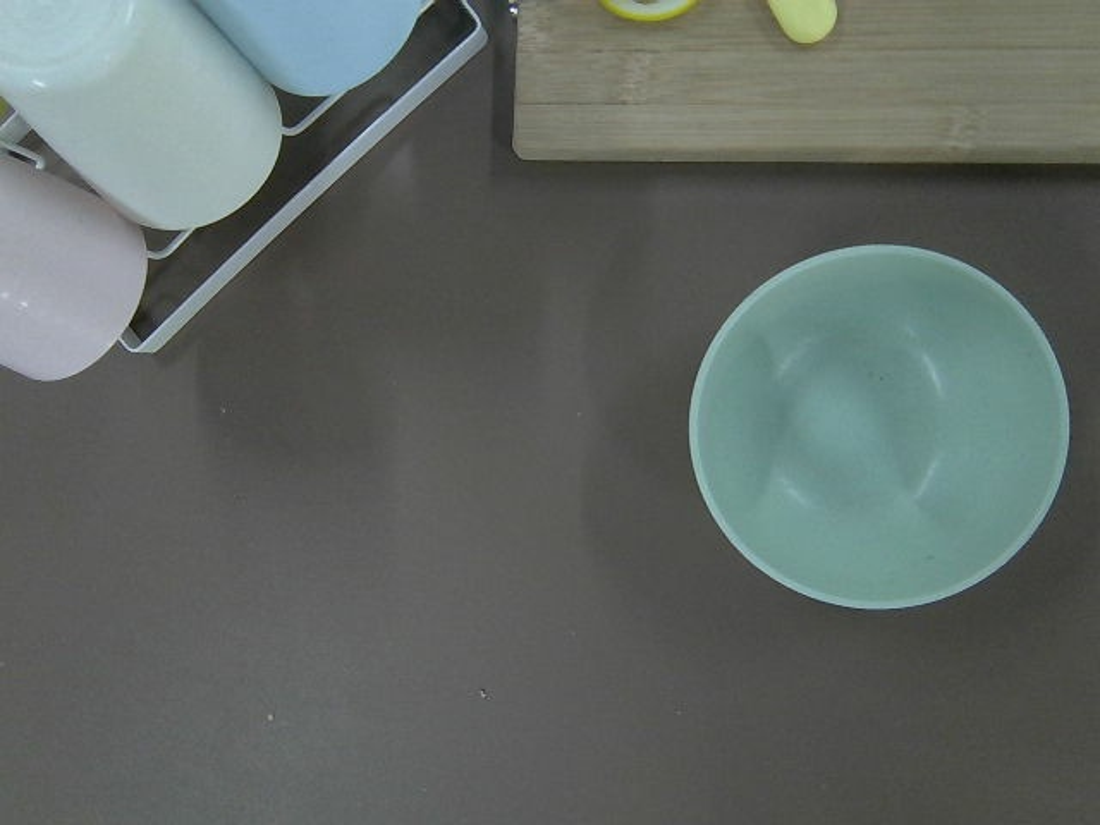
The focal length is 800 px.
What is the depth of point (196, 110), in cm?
26.3
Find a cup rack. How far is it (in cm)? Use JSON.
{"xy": [330, 133], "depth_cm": 38.0}
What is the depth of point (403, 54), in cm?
37.3
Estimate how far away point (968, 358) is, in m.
0.324
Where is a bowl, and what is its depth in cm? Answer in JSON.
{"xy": [880, 428], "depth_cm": 35.1}
